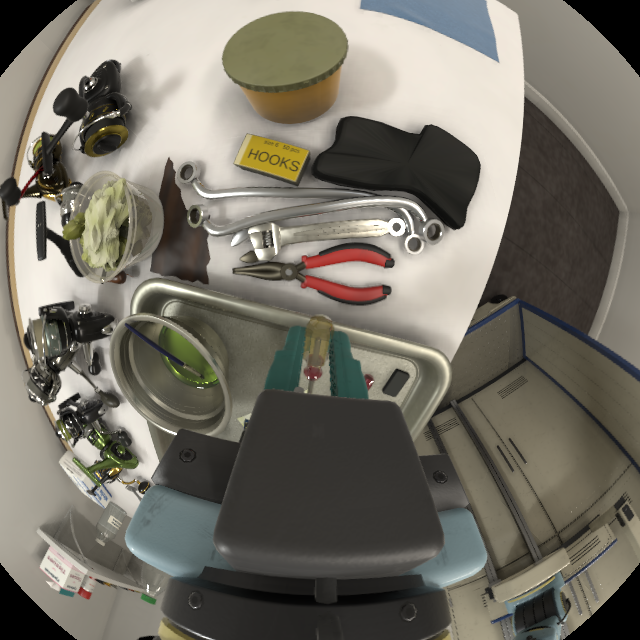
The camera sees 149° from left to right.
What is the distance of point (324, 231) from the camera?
0.602ft

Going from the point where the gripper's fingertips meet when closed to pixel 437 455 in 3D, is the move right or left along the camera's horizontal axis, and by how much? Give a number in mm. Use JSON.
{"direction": "right", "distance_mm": 37}

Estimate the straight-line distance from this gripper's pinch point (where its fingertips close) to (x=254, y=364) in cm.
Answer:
9.5

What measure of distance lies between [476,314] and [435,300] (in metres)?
0.902

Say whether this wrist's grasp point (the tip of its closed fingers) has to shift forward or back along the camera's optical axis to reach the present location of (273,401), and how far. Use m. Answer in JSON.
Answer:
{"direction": "back", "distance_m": 0.123}

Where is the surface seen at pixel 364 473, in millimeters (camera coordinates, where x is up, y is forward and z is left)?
(-23, 31, -7)

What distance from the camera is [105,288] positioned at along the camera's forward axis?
0.206 m

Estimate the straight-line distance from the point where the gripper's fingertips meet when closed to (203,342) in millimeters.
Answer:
86

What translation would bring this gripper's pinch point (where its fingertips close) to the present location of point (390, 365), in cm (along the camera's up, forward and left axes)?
(-3.1, 6.2, -7.1)

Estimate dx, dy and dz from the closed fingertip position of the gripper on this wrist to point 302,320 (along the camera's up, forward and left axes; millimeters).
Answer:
(13, 19, 12)

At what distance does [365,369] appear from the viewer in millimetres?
232

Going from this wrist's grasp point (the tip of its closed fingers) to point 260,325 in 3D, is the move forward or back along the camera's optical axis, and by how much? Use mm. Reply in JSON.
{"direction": "forward", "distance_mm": 48}

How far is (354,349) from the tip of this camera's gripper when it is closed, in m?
0.067

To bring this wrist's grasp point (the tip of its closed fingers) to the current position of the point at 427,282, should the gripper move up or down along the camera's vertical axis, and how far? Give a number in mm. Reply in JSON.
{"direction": "up", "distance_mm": 48}

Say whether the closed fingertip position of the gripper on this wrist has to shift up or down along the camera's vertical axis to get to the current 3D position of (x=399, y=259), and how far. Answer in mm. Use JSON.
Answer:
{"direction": "up", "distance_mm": 66}

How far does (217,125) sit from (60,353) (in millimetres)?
278

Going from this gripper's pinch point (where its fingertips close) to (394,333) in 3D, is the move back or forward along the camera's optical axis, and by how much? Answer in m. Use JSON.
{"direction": "forward", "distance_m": 0.053}

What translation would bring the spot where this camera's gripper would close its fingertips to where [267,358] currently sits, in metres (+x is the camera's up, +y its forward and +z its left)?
(-0.024, 0.061, 0.049)

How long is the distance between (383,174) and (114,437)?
0.578 meters

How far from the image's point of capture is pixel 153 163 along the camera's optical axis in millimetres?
161
